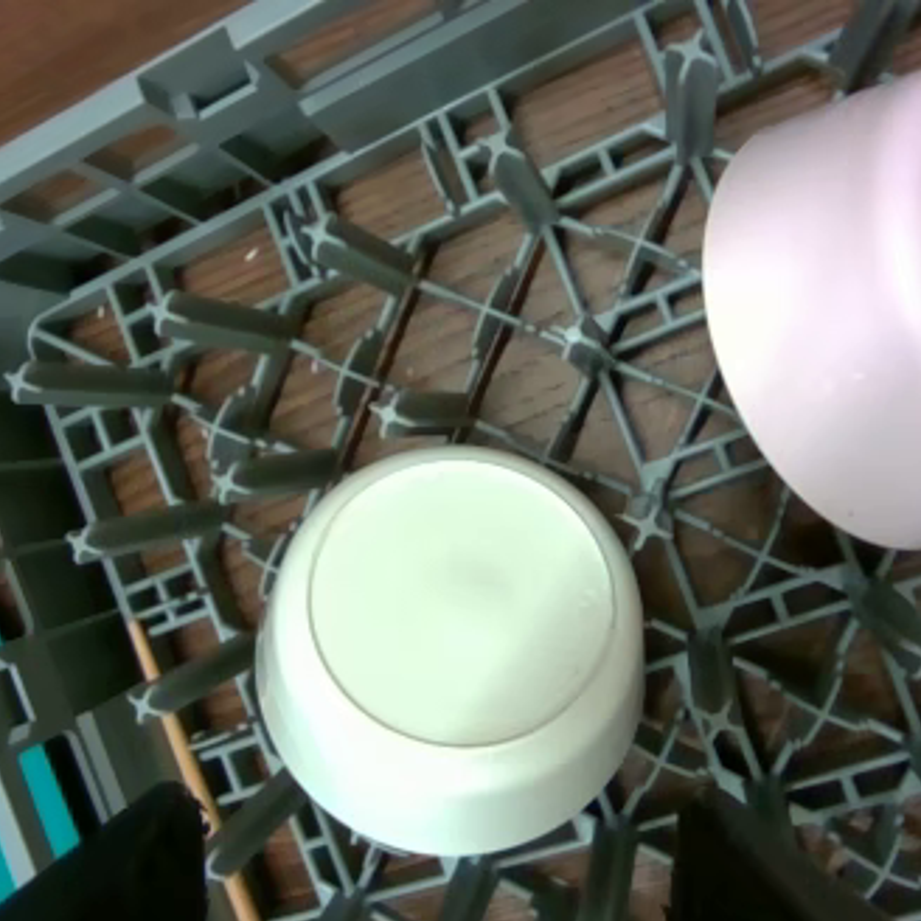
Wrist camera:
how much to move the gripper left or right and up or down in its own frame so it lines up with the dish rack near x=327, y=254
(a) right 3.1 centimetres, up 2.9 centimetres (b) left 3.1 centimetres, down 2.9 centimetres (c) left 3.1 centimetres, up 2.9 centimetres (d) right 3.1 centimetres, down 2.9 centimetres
(c) left 3.1 centimetres, up 2.9 centimetres
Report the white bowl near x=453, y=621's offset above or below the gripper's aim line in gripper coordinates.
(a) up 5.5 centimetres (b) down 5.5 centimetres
(b) down 5.5 centimetres
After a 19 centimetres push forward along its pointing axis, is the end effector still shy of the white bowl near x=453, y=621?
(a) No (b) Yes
(a) No
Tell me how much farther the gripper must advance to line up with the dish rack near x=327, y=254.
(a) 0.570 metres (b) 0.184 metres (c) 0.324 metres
(b) 0.184 metres
